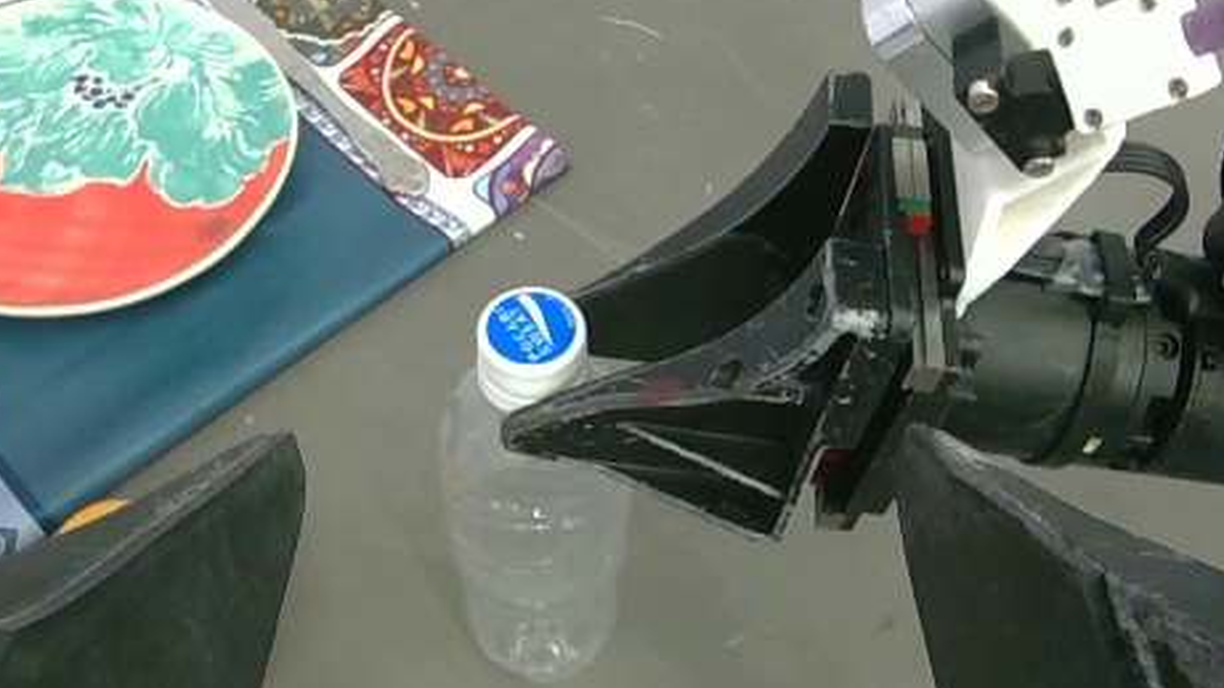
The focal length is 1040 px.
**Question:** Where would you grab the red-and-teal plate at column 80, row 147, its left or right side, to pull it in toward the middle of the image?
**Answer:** Right.

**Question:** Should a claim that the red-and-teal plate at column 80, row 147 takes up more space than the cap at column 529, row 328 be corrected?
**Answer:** No.

